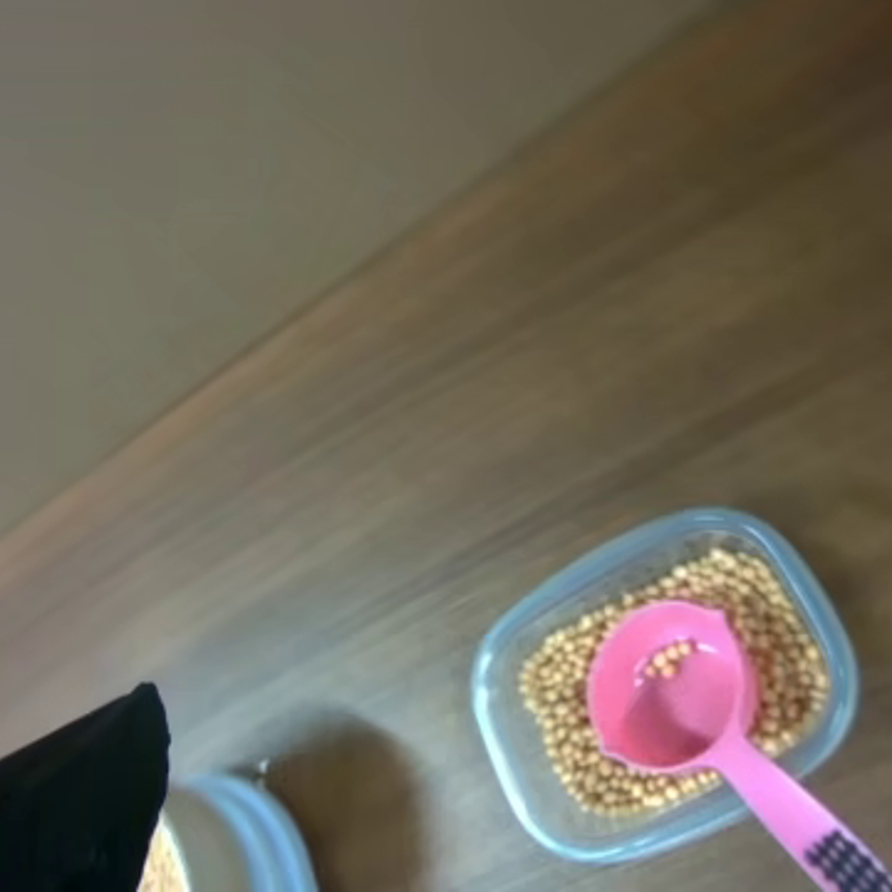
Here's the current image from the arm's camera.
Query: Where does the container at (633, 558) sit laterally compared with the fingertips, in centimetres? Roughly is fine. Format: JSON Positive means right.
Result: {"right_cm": 3}
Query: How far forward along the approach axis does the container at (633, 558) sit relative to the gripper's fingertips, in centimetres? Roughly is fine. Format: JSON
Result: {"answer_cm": 24}
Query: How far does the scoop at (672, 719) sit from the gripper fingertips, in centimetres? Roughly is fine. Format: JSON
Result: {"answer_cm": 29}
